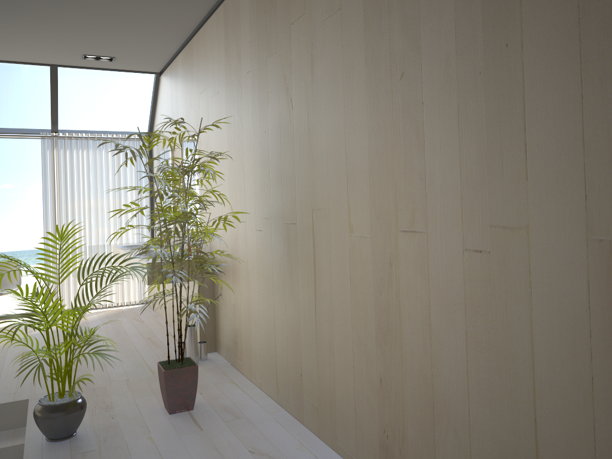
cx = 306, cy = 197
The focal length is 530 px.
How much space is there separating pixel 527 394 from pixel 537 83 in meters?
0.88

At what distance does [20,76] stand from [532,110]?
16601mm

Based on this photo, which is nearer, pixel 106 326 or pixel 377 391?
pixel 377 391

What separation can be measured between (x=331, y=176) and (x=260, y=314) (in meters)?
1.31

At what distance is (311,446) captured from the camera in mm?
2608

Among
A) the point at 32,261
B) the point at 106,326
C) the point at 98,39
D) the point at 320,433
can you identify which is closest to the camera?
the point at 320,433

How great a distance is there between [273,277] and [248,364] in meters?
0.83

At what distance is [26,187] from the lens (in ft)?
49.8

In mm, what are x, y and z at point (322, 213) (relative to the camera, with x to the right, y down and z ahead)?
(81, 76, 2613)

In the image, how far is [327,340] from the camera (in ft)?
8.52

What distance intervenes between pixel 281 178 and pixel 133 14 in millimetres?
2182

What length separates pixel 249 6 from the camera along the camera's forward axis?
3.45 m

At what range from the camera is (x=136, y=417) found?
304 centimetres

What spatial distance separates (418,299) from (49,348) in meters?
2.00

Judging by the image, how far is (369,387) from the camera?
7.45 feet

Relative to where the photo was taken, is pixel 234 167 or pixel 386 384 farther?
pixel 234 167

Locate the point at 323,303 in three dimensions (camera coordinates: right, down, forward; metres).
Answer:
(0.08, 0.53, 2.63)

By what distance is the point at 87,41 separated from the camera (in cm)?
488

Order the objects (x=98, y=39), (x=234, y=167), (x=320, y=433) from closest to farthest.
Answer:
(x=320, y=433) → (x=234, y=167) → (x=98, y=39)

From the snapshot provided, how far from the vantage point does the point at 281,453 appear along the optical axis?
254 cm

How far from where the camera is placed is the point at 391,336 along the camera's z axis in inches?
83.2

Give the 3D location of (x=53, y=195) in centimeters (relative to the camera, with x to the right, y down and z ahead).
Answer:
(-291, -3, 609)

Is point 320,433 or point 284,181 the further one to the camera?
point 284,181
